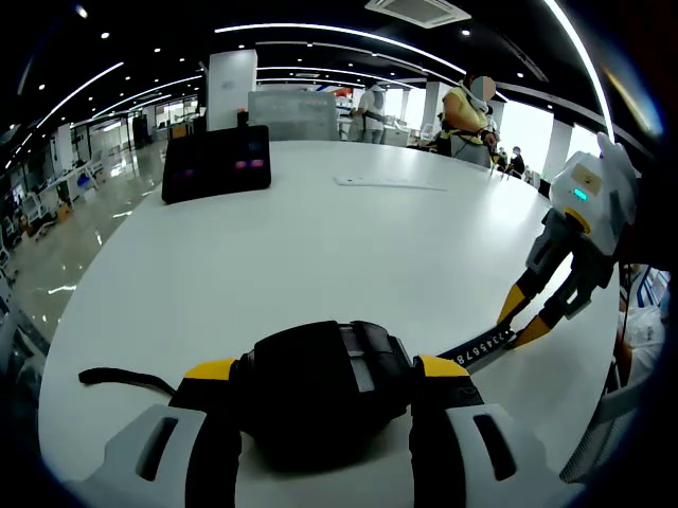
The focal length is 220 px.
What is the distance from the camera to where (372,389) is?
0.069 meters

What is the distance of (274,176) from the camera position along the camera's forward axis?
19.43 inches

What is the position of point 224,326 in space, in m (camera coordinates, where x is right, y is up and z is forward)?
(-0.095, -0.059, 0.172)

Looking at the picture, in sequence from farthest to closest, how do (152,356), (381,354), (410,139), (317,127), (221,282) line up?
1. (410,139)
2. (317,127)
3. (221,282)
4. (152,356)
5. (381,354)

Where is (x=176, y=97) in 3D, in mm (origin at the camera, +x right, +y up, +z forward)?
(-3879, 3967, 3384)

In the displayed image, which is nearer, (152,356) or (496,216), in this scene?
(152,356)

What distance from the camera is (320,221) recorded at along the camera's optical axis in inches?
13.09

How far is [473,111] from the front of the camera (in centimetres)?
103.5

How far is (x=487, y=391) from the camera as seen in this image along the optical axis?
0.137 meters

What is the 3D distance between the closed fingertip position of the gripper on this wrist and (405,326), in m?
0.103

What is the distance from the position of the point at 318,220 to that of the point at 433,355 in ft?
0.799

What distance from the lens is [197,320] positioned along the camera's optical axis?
0.563 feet

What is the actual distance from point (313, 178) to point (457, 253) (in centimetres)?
35.1

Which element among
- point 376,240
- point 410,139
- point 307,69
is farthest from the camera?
point 307,69

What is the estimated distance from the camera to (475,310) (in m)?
0.213

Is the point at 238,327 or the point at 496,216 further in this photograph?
the point at 496,216

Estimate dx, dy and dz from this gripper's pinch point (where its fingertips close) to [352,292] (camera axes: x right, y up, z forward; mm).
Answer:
(15, 24, 112)

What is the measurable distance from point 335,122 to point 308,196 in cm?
86.5

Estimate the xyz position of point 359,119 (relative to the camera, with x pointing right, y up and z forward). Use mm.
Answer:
(328, 1781, 2451)

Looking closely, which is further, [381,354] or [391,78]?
[391,78]

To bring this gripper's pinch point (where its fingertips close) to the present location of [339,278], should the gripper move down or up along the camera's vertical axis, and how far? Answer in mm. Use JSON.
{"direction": "up", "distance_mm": 37}

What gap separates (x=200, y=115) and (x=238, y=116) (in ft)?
3.406

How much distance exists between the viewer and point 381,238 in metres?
0.310

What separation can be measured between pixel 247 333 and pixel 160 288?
12.4 cm

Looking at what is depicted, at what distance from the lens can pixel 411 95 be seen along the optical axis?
5051 mm

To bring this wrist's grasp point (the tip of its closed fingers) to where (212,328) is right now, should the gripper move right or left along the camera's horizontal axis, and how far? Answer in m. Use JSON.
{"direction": "left", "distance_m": 0.109}

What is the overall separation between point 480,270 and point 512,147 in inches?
244.78
